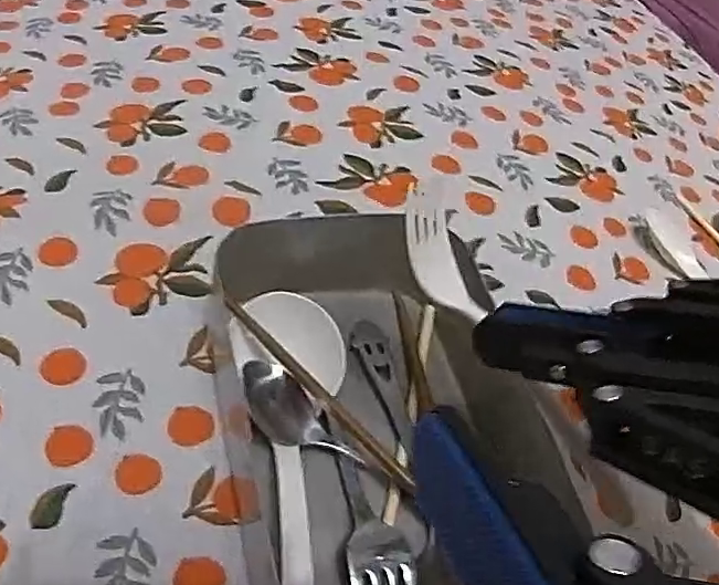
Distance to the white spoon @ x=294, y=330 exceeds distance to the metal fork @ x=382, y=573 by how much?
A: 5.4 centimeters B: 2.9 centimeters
A
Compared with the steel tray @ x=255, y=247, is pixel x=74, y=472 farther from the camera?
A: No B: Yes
A
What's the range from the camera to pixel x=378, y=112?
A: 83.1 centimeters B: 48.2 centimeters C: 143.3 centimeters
B
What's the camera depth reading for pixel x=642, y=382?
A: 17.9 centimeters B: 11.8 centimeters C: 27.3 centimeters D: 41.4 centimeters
A
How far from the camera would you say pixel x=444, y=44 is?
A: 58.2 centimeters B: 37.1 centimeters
A
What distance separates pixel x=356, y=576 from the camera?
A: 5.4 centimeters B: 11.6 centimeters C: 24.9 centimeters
C
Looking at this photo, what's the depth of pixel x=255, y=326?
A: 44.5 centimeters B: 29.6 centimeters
B
